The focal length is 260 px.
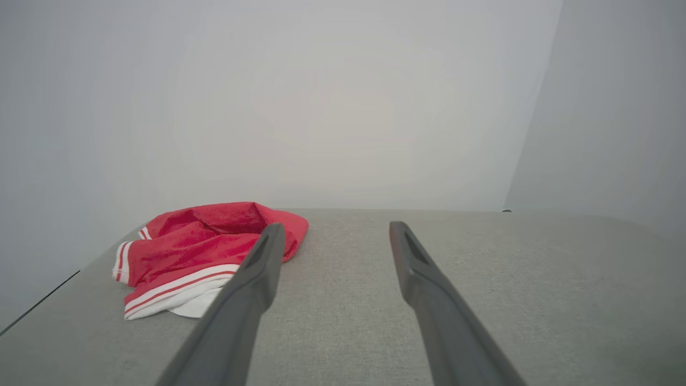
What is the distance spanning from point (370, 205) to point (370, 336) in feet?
1.683

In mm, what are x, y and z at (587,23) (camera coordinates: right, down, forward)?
(603, -395, 610)

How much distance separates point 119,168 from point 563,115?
118.8 cm

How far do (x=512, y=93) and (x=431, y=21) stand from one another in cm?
27.9

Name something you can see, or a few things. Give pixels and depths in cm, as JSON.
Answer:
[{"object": "garment", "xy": [198, 251], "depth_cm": 32.1}]

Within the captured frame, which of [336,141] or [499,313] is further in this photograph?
[336,141]

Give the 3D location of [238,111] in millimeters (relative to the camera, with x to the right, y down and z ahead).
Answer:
(-250, -176, 636)

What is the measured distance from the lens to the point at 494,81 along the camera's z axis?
647mm

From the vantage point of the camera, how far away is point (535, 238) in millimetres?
417

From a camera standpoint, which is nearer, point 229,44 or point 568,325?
point 568,325

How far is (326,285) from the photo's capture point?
0.315 m

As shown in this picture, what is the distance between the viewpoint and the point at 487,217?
1.591 ft

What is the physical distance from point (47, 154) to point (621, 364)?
1134mm

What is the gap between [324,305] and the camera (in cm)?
28.8

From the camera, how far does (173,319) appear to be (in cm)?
27.0

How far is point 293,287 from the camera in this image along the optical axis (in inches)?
12.28

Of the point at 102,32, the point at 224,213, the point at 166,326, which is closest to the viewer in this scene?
the point at 166,326

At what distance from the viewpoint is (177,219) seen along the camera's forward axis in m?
0.368
